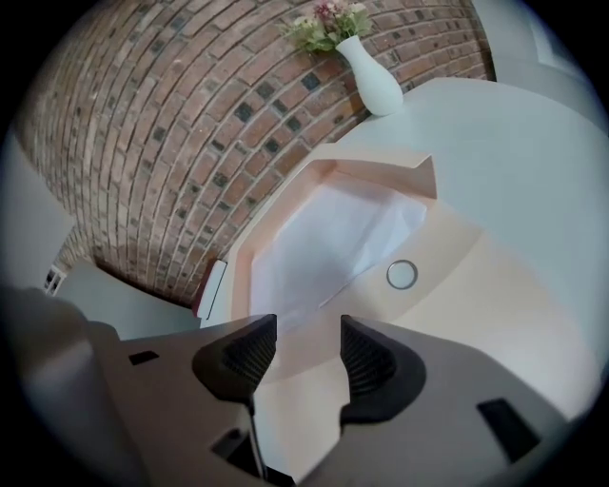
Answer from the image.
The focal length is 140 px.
Comparing the point at (289, 332) with the point at (424, 204), the object at greater depth is the point at (289, 332).
The point at (297, 274) sits 23 cm from the camera.
In camera coordinates, the point at (393, 200) has a depth of 18 cm.
Between the point at (386, 204) and the point at (317, 178), the one more in the foreground is the point at (386, 204).
Between the point at (317, 178) and the point at (386, 204), the distance is 17 cm.
The point at (223, 129) is at a depth of 31 cm.
